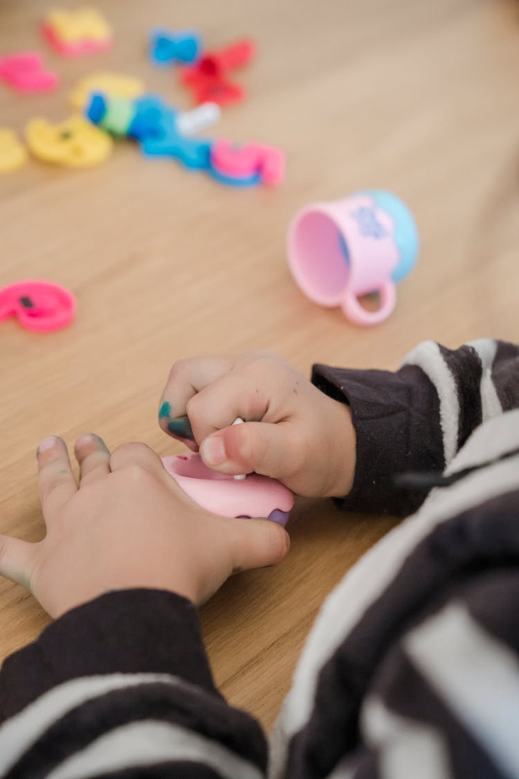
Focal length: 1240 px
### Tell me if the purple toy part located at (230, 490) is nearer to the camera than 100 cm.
yep

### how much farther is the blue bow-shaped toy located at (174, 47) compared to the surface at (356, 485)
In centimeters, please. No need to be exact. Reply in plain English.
by 33 cm

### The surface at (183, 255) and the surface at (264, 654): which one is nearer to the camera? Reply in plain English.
The surface at (264, 654) is nearer.

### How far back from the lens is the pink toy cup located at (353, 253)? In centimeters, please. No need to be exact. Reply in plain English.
It's about 65 cm away.

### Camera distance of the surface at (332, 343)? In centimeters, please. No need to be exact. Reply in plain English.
The depth is 66 cm.

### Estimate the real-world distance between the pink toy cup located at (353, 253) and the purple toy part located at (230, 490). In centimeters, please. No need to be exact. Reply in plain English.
Roughly 18 cm.

